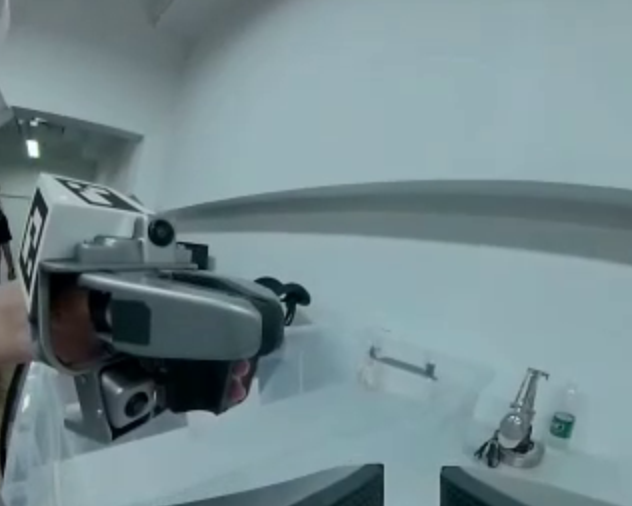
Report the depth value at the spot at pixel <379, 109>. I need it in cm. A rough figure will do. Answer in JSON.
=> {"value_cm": 107}
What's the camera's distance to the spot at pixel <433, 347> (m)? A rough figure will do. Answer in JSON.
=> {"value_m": 0.95}
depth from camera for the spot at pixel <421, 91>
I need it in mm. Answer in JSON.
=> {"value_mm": 958}
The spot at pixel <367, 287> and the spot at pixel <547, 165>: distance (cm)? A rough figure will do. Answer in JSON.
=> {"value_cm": 77}
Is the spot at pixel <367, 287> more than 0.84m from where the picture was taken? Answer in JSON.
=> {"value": true}
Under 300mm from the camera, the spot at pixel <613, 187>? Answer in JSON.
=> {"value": false}
